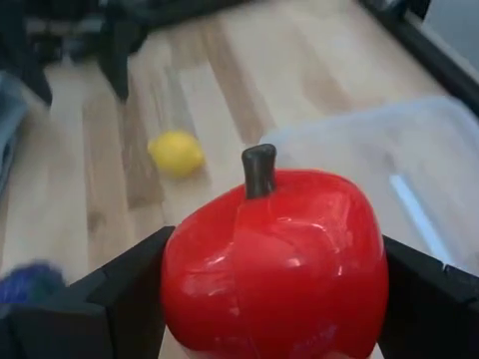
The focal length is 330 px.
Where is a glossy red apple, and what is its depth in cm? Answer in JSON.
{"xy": [274, 284], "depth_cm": 6.1}
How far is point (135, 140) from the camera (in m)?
0.375
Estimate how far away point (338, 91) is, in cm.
37.1
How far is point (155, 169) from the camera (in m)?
0.349
